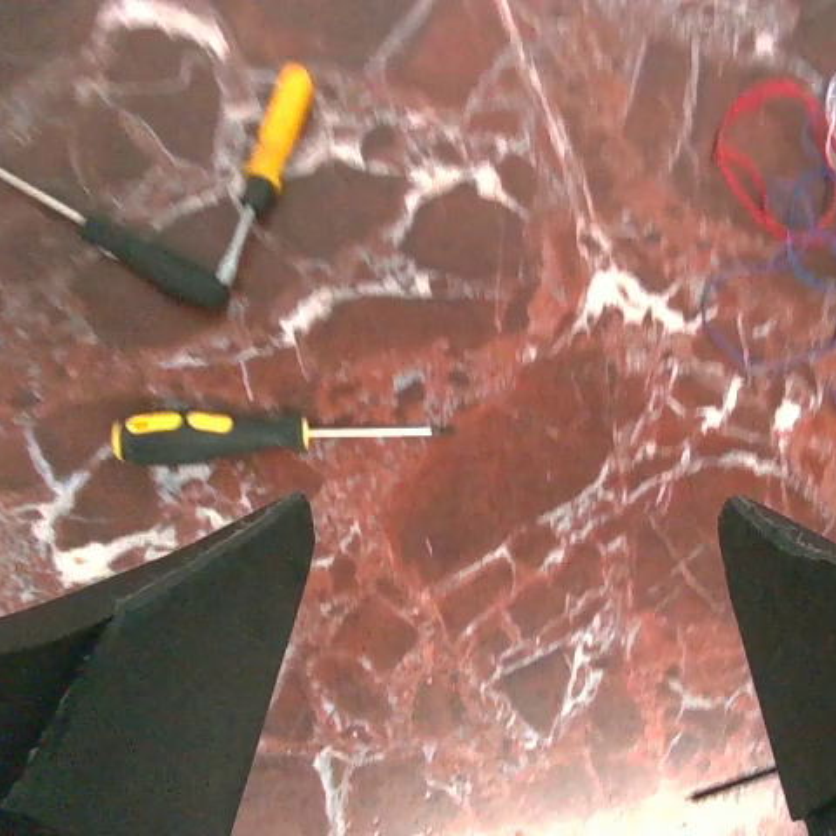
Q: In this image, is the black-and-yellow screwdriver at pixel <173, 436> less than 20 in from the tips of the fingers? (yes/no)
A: Yes.
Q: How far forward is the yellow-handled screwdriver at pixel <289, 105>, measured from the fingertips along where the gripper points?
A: About 10.9 in, forward only.
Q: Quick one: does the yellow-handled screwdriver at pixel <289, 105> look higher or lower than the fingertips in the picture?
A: The yellow-handled screwdriver at pixel <289, 105> is higher in the picture.
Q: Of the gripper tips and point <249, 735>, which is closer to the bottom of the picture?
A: Point <249, 735> is closer to the bottom edge than the gripper tips.
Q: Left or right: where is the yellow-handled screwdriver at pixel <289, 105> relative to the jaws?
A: Left, judging by the image.
